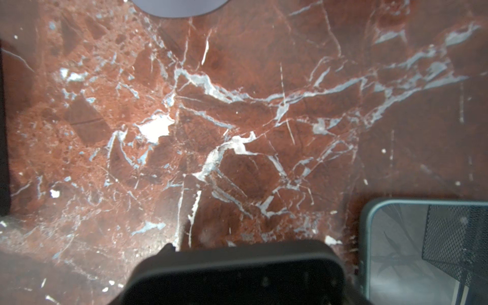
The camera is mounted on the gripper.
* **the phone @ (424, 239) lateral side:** right
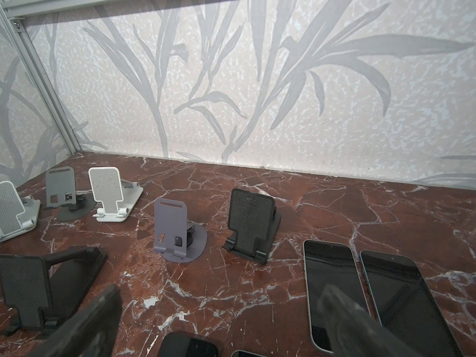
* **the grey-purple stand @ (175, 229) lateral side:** left
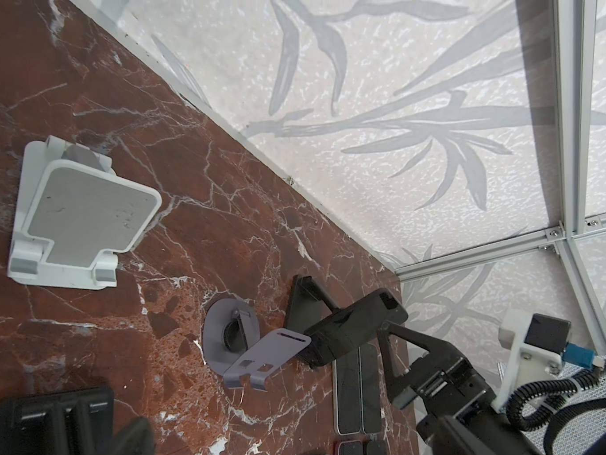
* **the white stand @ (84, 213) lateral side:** left
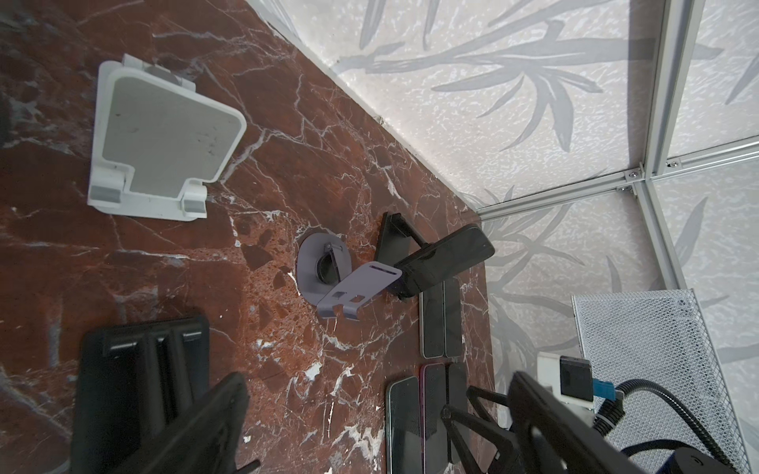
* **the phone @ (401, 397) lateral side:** right
